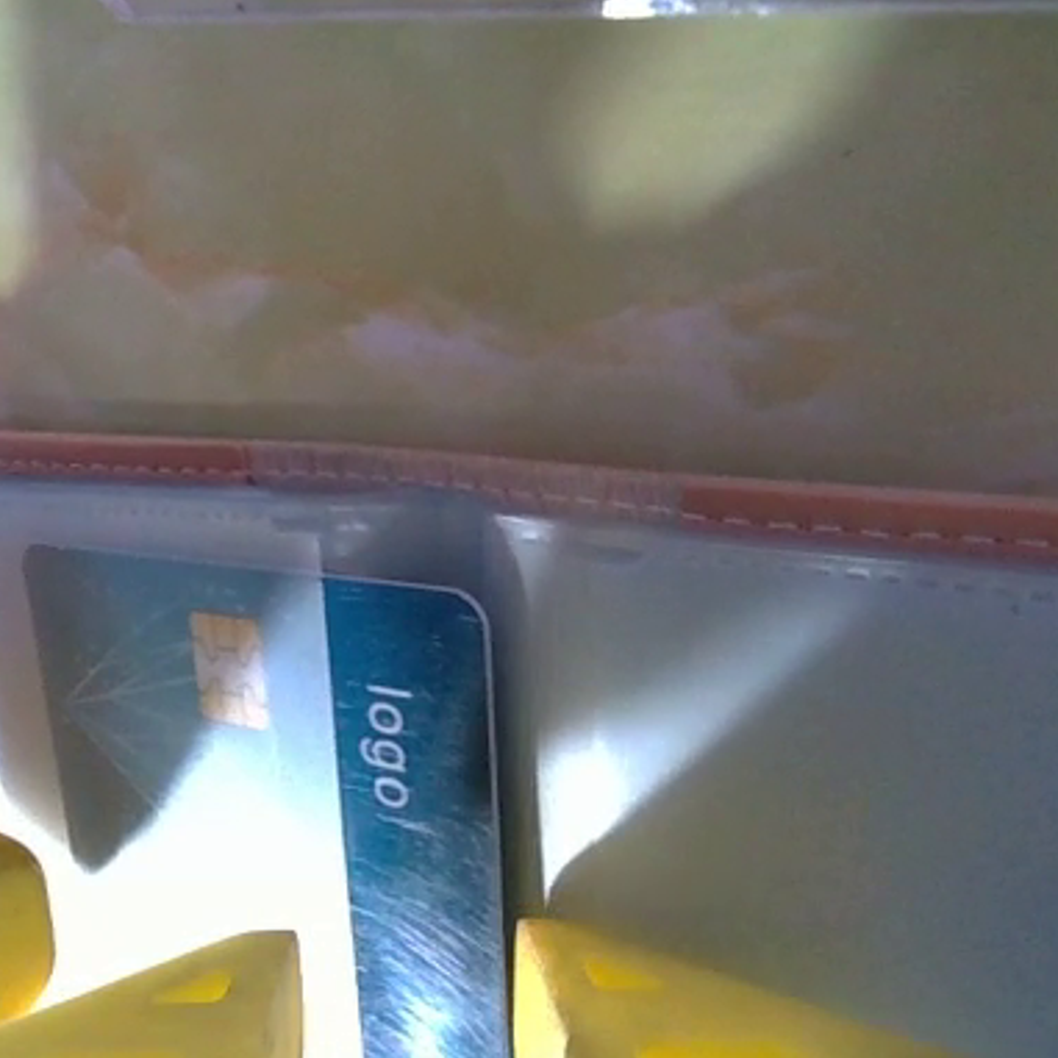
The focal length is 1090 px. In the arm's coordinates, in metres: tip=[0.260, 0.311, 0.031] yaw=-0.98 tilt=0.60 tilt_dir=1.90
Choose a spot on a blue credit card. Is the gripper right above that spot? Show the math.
Blue credit card: at (409, 748)
Spot straight below the gripper: (471, 912)
Gap right in the picture ≈ -0.005 m
Gap up in the picture ≈ 0.016 m
Picture right, in the arm's axes = (cos(yaw), sin(yaw)) = (cos(-0.98), sin(-0.98)) = (0.557, -0.830)
Picture up, in the arm's axes = (-sin(yaw), cos(yaw)) = (0.830, 0.557)
Move = gap right * picture right + gap up * picture up = -0.005 * (0.557, -0.830) + 0.016 * (0.830, 0.557) = (0.010, 0.013) m
Target = tip + move = (0.260, 0.311) + (0.010, 0.013) = (0.270, 0.324) m
Distance to move = sqrt(0.010^2 + 0.013^2) = 0.016 m
Lined up (within 0.02 m)? 0.016 < 0.02, so yes
